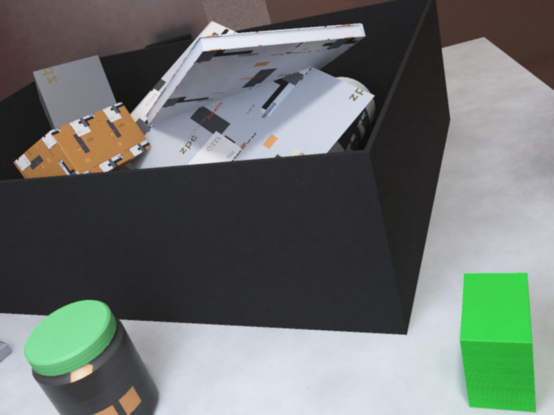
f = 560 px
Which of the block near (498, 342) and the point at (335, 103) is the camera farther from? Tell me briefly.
the point at (335, 103)

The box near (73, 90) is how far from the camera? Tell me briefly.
It's roughly 70.6cm from the lens.

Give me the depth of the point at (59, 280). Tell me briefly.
Roughly 57.7cm.

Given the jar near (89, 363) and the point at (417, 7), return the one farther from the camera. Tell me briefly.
I'd go with the point at (417, 7).

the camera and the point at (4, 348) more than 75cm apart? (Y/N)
N.

